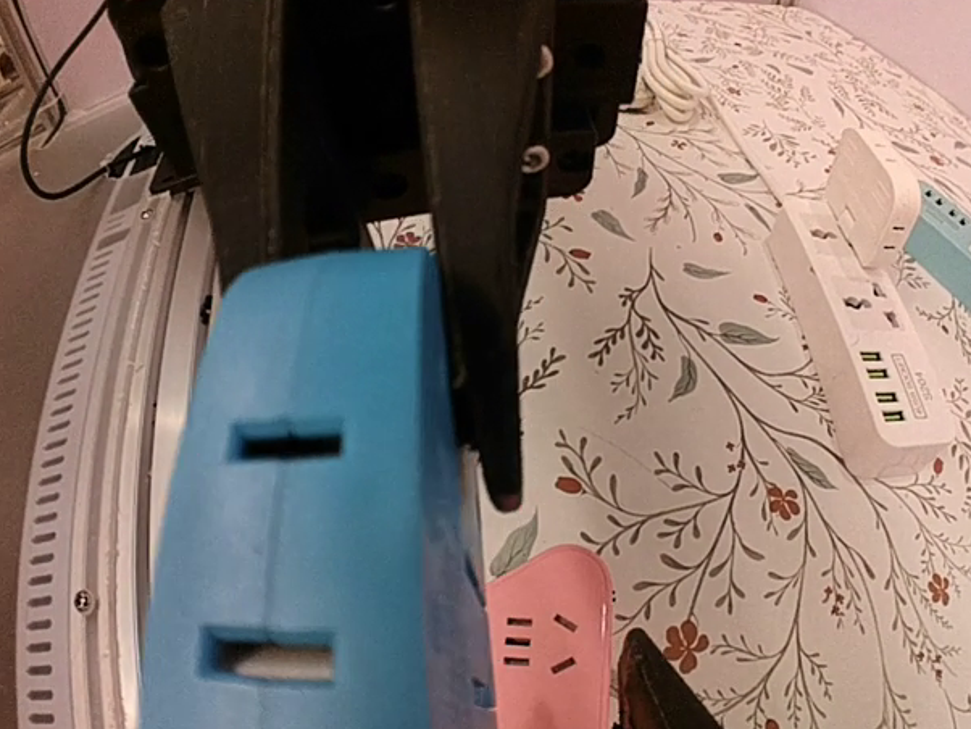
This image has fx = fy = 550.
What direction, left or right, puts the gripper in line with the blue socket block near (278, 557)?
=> left
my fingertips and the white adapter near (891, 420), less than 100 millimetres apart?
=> no
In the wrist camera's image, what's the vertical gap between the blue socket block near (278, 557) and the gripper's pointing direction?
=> up 65 millimetres
